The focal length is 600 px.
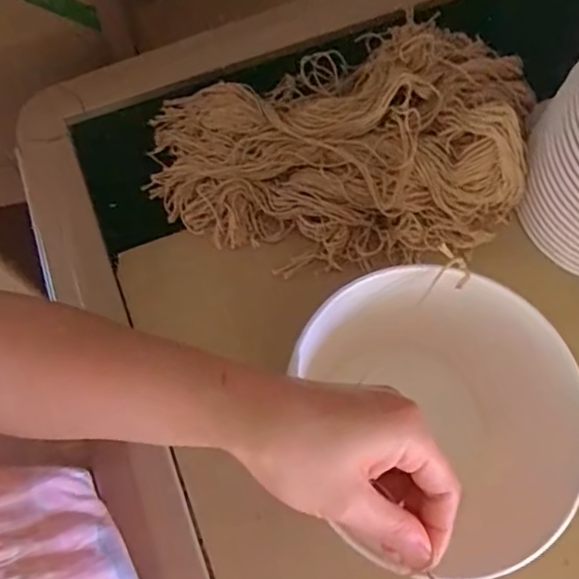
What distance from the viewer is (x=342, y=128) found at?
0.472 metres

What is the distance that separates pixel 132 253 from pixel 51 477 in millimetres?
190

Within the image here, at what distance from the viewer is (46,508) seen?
1.207 feet

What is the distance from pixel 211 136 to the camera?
19.24 inches

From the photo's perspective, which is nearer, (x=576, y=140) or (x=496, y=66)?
(x=576, y=140)

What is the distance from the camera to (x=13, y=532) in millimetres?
329

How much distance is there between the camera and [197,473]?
440 millimetres

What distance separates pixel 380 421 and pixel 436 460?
1.29 inches

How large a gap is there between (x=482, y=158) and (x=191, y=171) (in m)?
0.232

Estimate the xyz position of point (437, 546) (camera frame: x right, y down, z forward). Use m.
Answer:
(0.067, 0.117, 0.273)

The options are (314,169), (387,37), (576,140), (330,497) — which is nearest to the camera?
(330,497)

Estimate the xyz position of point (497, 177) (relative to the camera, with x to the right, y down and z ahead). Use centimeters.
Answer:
(15.8, -8.5, 45.2)

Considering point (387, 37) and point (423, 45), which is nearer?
point (423, 45)

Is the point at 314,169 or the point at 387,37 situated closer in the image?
the point at 314,169

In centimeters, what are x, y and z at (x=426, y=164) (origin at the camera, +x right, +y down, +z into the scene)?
(10.5, -9.6, 45.7)

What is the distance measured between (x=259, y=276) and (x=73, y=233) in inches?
9.65

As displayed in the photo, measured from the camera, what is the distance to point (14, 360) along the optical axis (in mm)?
312

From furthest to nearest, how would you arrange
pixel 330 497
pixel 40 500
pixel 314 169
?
pixel 314 169 > pixel 40 500 > pixel 330 497

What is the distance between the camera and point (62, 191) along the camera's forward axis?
0.585 metres

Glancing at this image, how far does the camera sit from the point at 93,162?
1.741ft

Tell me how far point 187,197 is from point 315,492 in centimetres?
30.9

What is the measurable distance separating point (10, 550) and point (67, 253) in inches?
14.72

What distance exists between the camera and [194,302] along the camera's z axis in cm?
49.7
